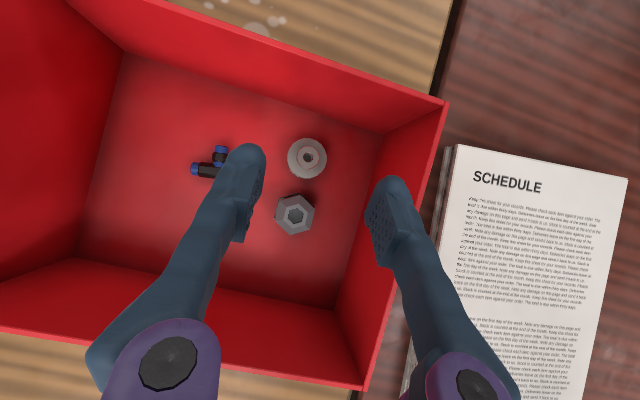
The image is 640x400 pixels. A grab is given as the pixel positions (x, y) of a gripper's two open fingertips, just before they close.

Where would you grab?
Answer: [[276, 158], [333, 162]]

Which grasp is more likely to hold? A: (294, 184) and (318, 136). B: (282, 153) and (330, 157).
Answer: B

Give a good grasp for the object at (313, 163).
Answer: [[277, 143], [336, 171]]

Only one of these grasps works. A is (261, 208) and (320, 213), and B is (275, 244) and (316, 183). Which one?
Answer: B

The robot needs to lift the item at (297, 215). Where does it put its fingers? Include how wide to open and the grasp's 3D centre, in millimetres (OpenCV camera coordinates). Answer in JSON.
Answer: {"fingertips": [[269, 238], [317, 186]], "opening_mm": 69, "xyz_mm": [-26, 12, 265]}

